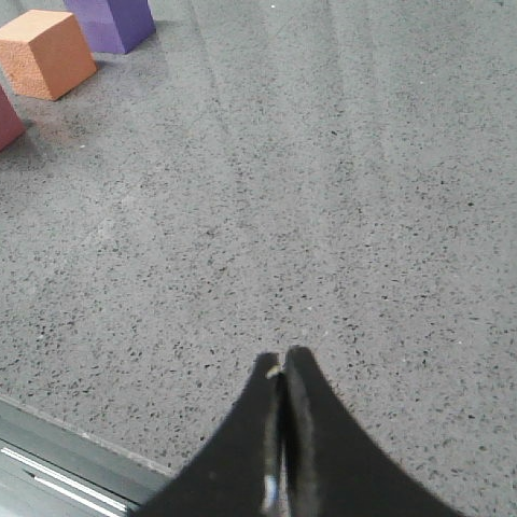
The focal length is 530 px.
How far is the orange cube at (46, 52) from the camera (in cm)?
50.6
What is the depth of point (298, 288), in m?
0.31
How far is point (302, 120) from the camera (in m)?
0.43
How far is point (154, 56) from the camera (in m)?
0.56
